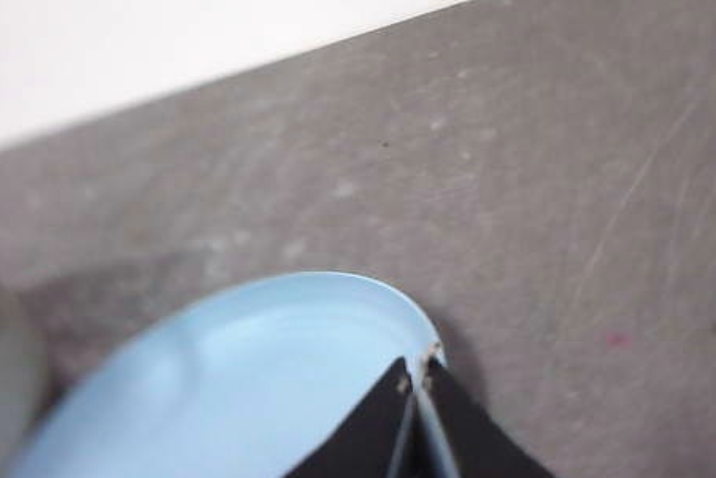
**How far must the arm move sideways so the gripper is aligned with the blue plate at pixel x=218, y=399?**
left 0.094 m

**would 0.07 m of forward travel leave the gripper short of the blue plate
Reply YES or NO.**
YES

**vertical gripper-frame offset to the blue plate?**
down 0.123 m

